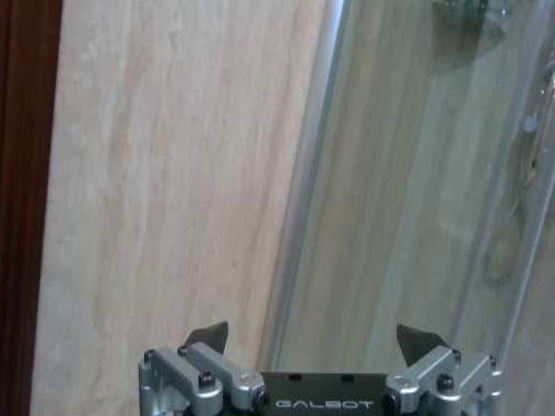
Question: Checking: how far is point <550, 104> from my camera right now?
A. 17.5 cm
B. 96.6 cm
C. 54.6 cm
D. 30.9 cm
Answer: C

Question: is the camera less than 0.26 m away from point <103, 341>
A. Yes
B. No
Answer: B

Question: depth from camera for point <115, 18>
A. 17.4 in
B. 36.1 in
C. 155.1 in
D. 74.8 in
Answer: A

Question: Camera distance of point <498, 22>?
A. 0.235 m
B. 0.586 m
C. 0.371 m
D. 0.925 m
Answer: B

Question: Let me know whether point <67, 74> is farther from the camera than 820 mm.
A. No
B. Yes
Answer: A

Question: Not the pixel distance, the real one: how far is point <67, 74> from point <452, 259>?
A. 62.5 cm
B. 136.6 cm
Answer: A

